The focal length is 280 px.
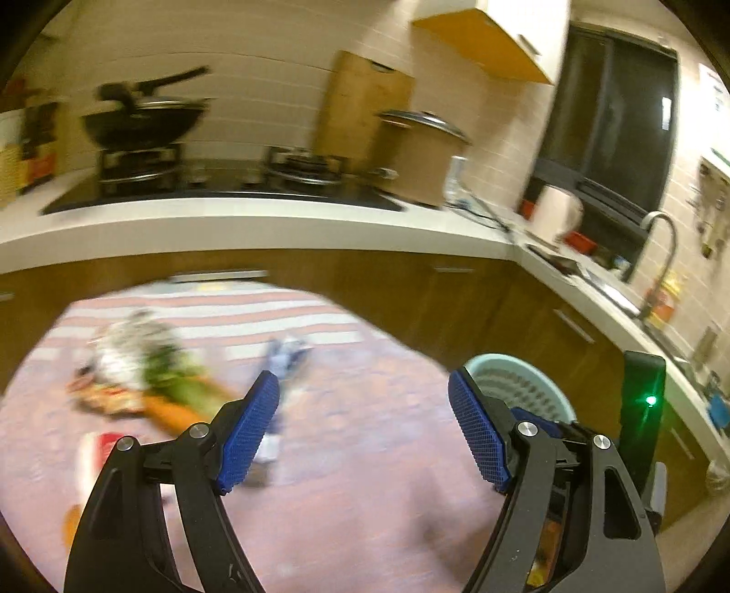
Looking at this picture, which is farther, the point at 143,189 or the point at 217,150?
the point at 217,150

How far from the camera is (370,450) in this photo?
235mm

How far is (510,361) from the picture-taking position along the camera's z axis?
509 mm

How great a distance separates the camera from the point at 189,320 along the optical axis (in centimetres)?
29.3

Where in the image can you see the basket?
(524, 387)

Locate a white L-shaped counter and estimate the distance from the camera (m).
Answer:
(256, 228), 0.355 m

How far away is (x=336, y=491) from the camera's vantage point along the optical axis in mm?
195

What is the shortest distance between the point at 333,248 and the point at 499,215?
38.57 inches

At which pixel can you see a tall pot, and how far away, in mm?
(420, 151), 603 mm

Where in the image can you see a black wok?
(142,120)

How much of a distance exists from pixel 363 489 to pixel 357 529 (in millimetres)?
39

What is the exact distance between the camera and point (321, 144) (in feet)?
2.63

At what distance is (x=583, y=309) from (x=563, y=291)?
7.3 centimetres

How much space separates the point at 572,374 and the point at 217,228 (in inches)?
33.21

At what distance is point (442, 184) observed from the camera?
661 mm

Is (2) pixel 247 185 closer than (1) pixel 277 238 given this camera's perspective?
No

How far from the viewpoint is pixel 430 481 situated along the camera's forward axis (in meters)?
0.22

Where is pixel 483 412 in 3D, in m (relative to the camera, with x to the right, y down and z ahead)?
(0.040, 0.037, 0.083)

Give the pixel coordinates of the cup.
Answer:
[98, 456]

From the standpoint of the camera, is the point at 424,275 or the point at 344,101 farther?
the point at 344,101

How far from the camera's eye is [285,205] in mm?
405

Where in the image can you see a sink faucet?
(672, 241)

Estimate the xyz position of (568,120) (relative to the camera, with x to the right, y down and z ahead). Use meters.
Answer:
(1.072, -0.957, 0.946)
